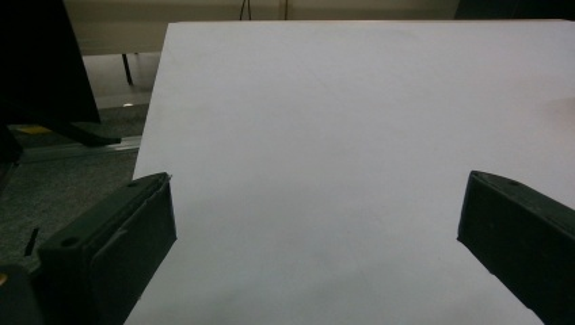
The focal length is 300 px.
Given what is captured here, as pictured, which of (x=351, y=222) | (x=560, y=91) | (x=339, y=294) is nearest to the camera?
(x=339, y=294)

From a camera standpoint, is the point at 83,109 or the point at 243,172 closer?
the point at 243,172

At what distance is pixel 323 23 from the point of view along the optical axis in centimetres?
41.7

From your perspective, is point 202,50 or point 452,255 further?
point 202,50

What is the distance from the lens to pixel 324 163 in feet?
0.650

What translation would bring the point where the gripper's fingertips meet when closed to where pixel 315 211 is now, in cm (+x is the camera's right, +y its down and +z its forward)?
(0.6, 2.0, 5.4)

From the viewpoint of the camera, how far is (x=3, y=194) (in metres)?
1.067

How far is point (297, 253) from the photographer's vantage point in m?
0.147

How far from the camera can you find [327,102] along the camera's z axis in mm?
257

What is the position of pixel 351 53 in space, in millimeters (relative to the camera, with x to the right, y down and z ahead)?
(75, -128, 343)

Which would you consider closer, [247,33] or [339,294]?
[339,294]

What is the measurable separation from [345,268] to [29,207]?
4.259 ft

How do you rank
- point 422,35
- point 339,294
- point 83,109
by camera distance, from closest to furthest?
point 339,294
point 422,35
point 83,109

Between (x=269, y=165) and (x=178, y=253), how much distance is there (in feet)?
0.255

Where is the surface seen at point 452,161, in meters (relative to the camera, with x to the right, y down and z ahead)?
(0.117, -0.001, 0.207)

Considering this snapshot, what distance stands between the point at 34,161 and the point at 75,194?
11.23 inches

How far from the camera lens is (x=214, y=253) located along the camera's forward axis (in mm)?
144

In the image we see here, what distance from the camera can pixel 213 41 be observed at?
343 mm

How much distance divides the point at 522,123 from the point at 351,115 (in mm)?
151

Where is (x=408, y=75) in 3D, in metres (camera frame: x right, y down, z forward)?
(0.128, -0.093, 0.309)

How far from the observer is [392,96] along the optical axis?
27.3 centimetres

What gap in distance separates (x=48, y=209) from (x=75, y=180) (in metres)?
0.141

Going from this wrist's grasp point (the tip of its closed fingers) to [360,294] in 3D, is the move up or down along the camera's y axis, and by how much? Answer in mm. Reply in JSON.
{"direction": "down", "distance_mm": 53}

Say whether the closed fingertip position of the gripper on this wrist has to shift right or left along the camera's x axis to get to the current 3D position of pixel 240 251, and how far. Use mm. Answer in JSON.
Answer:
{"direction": "left", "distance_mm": 33}

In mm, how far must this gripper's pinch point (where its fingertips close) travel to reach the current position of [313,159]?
88

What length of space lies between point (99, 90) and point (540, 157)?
1781 millimetres

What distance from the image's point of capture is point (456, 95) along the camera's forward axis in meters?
0.282
